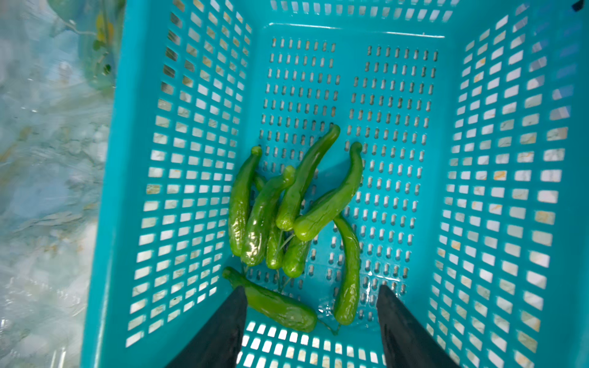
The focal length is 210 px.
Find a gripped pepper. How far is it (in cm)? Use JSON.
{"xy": [260, 221], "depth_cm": 17.5}
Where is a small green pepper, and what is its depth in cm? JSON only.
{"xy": [309, 224], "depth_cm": 16.5}
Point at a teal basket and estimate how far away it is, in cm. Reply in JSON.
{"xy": [452, 83], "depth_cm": 19.3}
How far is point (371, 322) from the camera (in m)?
0.20
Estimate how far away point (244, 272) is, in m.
0.21
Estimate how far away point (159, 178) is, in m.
0.14
